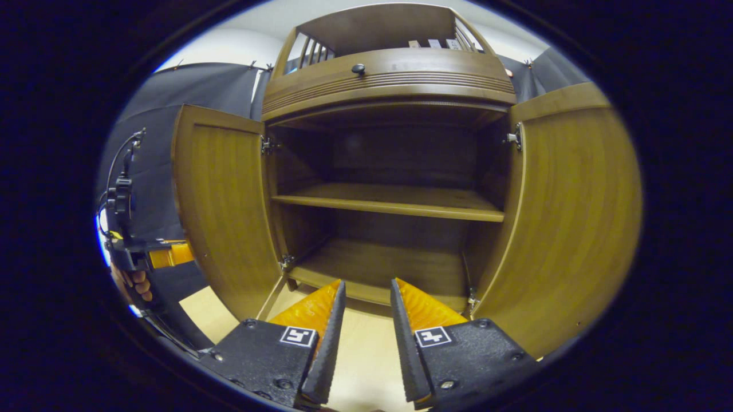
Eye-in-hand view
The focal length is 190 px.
Find the distance between the spot at 359,146 and the spot at 380,186. [m]
=> About 0.185 m.
Find the distance between the spot at 509,137 and the spot at 279,271. [m]
=> About 0.651 m.
Find the distance between the spot at 310,127 and the spot at 485,114. [m]
=> About 0.444 m.
i need the depth for the spot at 310,127
[m]
=> About 0.459 m.
The spot at 509,137 is how far from the camera in m?
=> About 0.209 m.
Ranking the spot at 485,114 and the spot at 380,318 by distance from the camera, which comes out farther?
=> The spot at 380,318.
I want to know how far the spot at 380,186 is from the camera. [m]
=> About 0.529 m.
How far does the camera sit from the spot at 279,271 in m?
=> About 0.470 m.
